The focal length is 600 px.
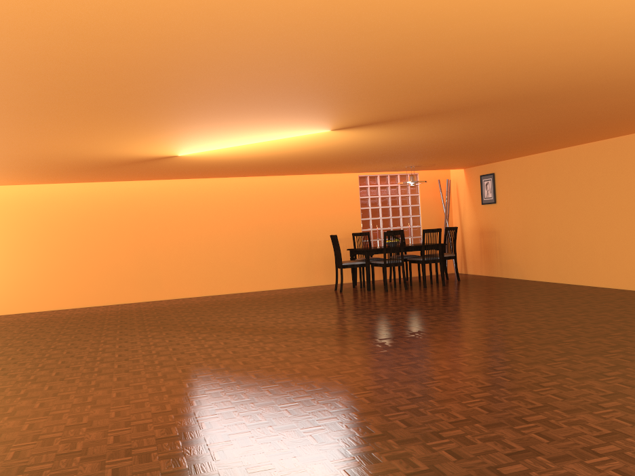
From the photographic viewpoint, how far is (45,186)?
27.1ft

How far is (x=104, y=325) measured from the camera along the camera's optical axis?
21.3 feet

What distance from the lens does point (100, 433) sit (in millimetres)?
2846

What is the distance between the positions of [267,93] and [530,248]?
587 centimetres

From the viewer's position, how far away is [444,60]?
10.00 ft

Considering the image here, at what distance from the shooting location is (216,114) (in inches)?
159

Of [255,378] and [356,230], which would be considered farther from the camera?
[356,230]

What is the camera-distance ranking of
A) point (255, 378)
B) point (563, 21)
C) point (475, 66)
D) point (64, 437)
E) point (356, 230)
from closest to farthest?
point (563, 21) < point (64, 437) < point (475, 66) < point (255, 378) < point (356, 230)

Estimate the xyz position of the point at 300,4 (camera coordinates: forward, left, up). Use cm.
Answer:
(216, 6, 83)

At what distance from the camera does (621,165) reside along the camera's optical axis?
266 inches

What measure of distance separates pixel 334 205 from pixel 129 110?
19.8 feet

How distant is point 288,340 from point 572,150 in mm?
4610

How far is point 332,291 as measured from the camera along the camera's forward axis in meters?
8.46

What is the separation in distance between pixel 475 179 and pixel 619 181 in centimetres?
287

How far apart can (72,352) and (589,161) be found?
19.8 ft

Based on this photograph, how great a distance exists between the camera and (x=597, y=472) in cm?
210

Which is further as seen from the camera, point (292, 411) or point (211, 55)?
point (292, 411)

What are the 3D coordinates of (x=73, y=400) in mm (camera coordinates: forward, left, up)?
(3479, 1421, -947)

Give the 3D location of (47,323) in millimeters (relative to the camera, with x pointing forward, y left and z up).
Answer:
(6995, 3164, -997)

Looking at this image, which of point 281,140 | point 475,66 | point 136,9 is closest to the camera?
point 136,9

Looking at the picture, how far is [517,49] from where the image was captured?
115 inches

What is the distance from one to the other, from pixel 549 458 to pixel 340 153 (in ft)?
15.7

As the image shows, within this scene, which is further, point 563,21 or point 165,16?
point 563,21
